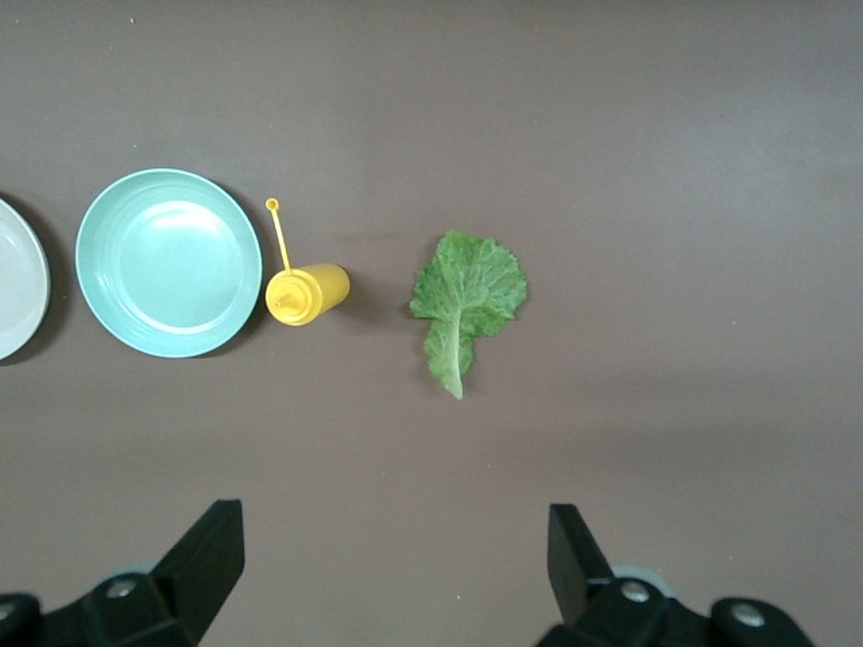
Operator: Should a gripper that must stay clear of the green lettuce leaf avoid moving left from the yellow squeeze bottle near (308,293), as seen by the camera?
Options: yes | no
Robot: no
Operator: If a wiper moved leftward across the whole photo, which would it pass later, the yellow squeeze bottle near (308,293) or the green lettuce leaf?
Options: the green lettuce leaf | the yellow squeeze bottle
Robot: the yellow squeeze bottle
